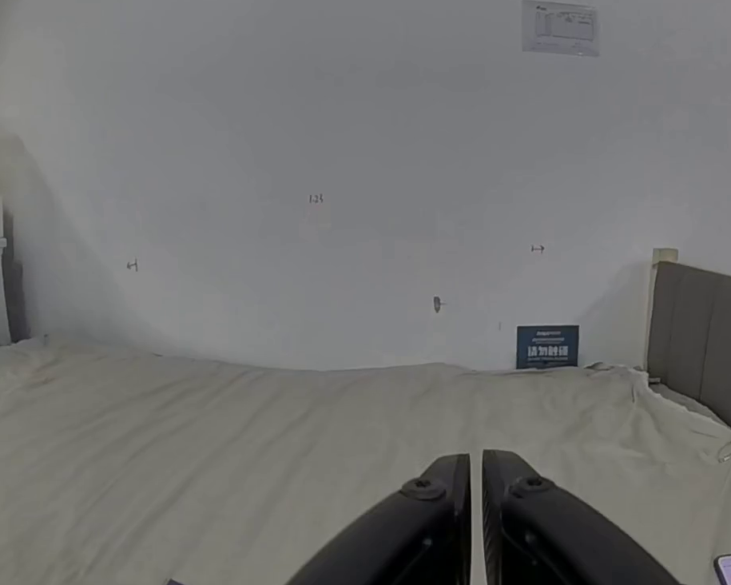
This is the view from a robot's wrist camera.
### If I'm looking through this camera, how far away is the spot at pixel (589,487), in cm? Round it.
58 cm

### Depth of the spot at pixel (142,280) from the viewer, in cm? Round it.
138 cm

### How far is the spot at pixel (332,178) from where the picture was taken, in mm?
1217 mm

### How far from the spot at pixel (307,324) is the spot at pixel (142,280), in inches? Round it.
23 in

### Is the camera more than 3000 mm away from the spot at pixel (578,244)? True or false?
false

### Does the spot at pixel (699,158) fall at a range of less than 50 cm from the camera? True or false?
false

